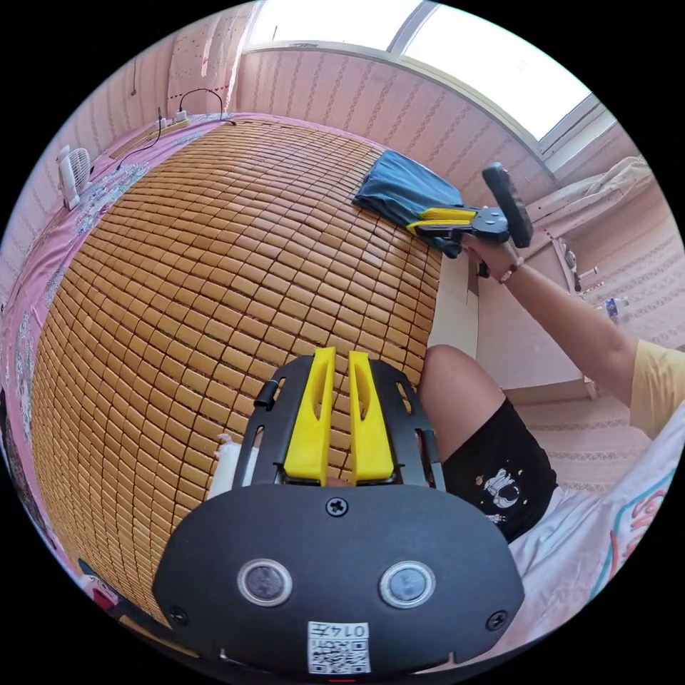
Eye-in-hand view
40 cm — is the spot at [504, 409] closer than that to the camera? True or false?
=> True
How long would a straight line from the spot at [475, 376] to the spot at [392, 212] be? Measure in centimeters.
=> Roughly 39.0 cm
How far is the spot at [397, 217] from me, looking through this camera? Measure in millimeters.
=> Roughly 402 mm
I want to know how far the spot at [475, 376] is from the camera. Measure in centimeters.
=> Roughly 30.1 cm
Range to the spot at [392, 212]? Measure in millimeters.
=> Roughly 392 mm
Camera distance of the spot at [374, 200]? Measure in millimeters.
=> Roughly 377 mm
